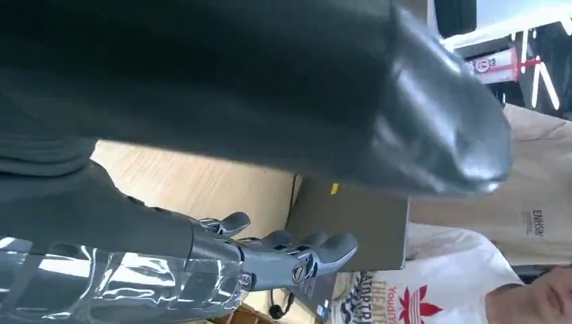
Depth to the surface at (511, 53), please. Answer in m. The depth is 0.756 m.
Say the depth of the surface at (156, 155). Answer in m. Depth: 0.335 m.
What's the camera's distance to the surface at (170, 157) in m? The surface at (170, 157) sits about 0.351 m away.
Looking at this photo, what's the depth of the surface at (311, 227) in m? That's 0.498 m.
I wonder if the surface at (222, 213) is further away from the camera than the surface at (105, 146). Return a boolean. True
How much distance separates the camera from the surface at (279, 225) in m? The surface at (279, 225) sits about 0.557 m away.
